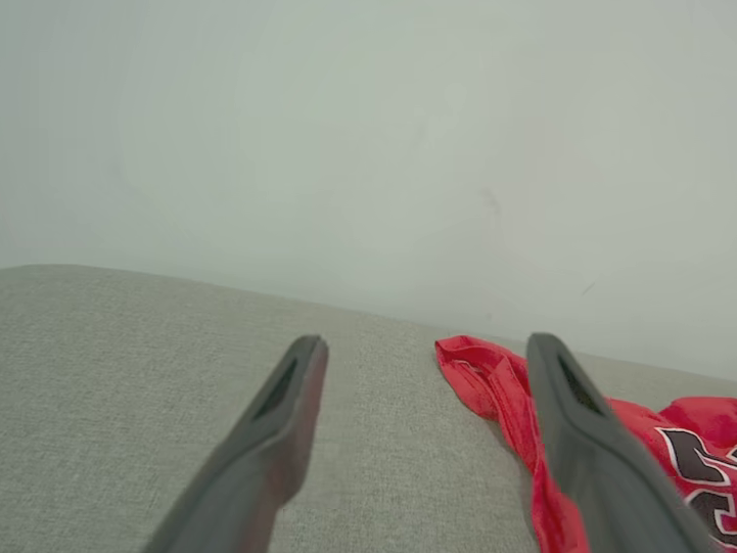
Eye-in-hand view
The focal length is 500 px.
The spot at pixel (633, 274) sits 0.597 m from the camera.
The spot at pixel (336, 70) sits 0.507 m from the camera.
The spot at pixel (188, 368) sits 0.304 m from the camera.
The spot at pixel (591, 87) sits 0.510 m from the camera.
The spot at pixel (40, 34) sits 0.499 m from the camera.
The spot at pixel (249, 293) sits 0.403 m from the camera.
